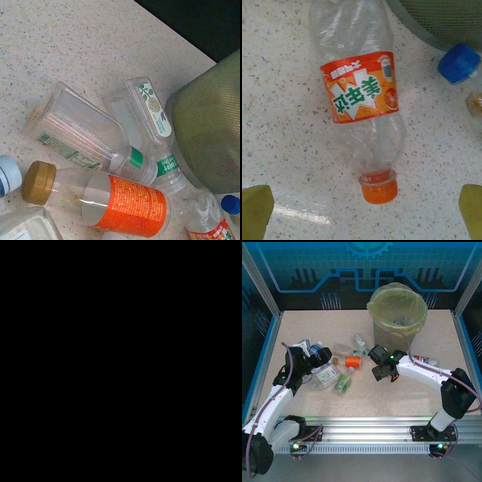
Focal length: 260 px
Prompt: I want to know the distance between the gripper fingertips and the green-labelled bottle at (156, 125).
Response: 0.25 m

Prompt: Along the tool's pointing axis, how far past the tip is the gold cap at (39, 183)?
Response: 0.11 m

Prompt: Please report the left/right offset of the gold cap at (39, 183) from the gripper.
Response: left by 0.07 m

